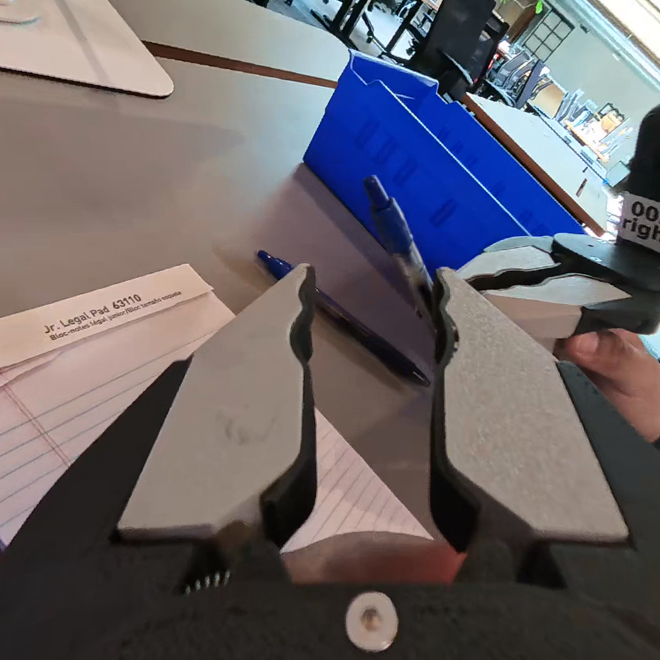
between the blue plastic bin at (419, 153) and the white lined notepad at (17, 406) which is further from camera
The blue plastic bin
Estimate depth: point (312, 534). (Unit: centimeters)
About 19.8 cm
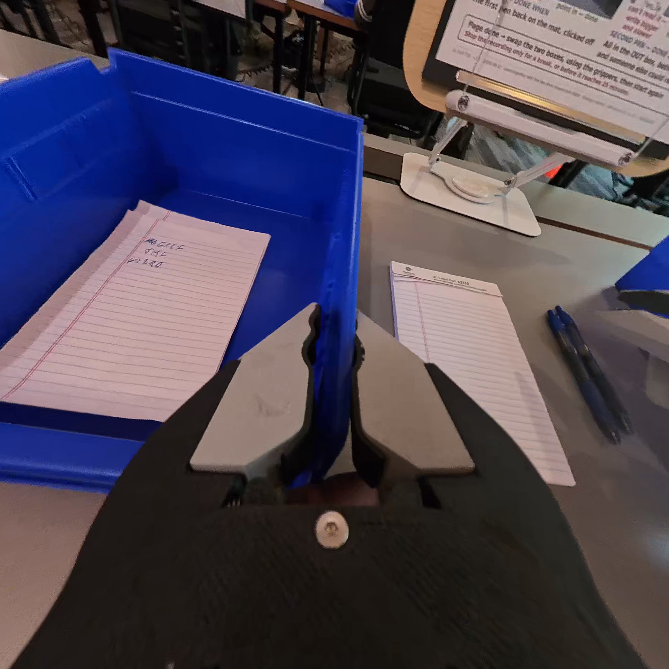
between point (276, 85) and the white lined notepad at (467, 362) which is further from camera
Point (276, 85)
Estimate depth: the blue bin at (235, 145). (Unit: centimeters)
About 25.9 cm
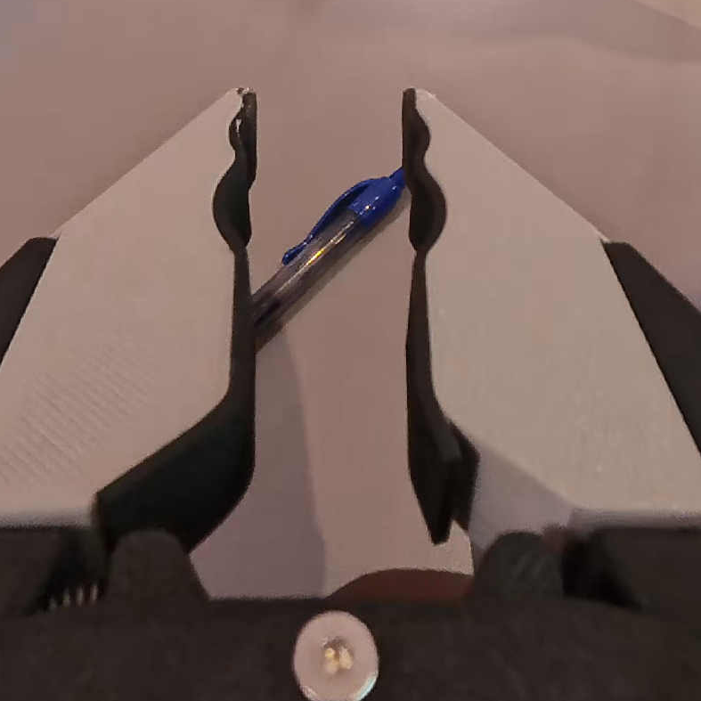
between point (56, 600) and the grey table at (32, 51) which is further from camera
The grey table at (32, 51)
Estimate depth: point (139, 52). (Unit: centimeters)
About 26.1 cm
